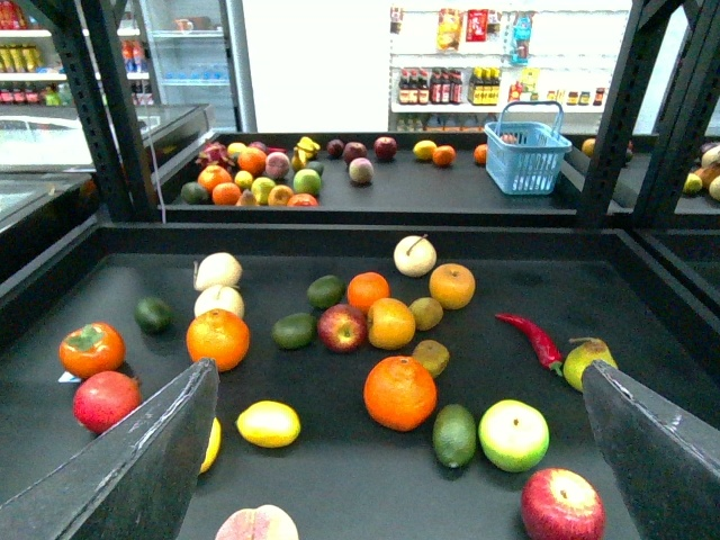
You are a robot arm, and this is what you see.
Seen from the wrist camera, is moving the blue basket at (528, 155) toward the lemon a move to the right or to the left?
Left.
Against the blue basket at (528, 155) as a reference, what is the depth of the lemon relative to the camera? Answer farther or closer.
Closer.
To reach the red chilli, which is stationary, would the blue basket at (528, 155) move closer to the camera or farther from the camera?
Closer.
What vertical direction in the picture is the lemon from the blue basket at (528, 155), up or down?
Down.
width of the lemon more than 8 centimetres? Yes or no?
No.
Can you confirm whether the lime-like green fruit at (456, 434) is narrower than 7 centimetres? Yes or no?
Yes.
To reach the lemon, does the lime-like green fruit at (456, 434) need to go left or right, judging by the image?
Left.
